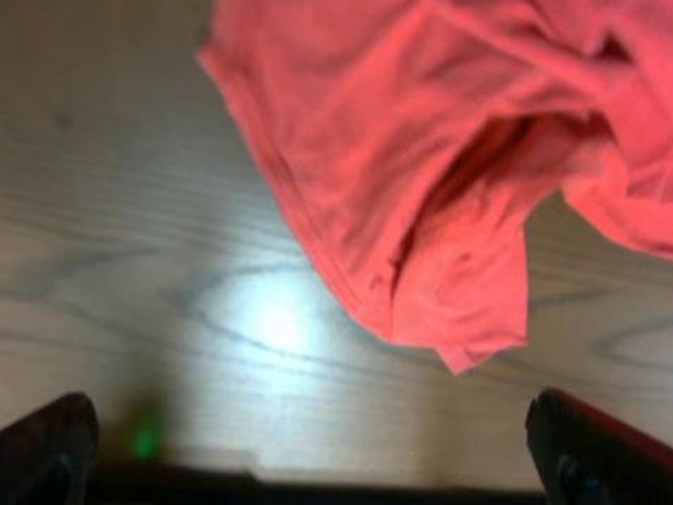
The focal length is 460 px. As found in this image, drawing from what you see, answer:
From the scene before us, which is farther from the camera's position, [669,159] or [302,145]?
[669,159]

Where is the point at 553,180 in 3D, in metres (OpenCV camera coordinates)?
(0.115, -0.038, 0.247)

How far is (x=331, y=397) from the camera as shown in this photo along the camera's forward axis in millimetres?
335

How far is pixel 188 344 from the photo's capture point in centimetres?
30.1

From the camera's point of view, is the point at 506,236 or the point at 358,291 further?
the point at 358,291

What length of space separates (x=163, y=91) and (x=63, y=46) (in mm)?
51

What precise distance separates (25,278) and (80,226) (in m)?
0.051

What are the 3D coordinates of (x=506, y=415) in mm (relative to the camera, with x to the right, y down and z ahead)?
(134, 129, 364)

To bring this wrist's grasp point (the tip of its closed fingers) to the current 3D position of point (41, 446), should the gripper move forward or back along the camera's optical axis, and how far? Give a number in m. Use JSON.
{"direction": "back", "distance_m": 0.021}

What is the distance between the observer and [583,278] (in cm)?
31.8

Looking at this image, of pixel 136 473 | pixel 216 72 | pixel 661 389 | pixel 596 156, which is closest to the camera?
pixel 216 72

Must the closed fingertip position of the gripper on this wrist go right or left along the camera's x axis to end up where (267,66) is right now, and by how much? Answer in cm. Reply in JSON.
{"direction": "left", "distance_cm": 3.0}

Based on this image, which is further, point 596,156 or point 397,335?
point 397,335

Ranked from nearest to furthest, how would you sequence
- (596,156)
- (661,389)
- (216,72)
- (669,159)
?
(216,72) → (596,156) → (669,159) → (661,389)

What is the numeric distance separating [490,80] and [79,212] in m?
0.242

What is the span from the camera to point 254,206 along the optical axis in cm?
26.7

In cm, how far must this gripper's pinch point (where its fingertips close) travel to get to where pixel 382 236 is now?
17.9

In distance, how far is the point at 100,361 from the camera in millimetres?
298

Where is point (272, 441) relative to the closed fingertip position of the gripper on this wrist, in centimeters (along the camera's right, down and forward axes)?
(-4.4, 11.1, 25.1)

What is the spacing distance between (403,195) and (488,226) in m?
0.050

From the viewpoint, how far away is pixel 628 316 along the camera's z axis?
0.337m

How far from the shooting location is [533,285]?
1.036 feet

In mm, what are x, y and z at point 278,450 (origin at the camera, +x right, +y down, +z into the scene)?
(-46, 155, 352)

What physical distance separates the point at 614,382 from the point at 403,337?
0.613 ft

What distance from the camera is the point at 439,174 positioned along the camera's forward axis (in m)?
0.253

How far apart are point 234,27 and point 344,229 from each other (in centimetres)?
12.3

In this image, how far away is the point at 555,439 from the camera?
0.088m
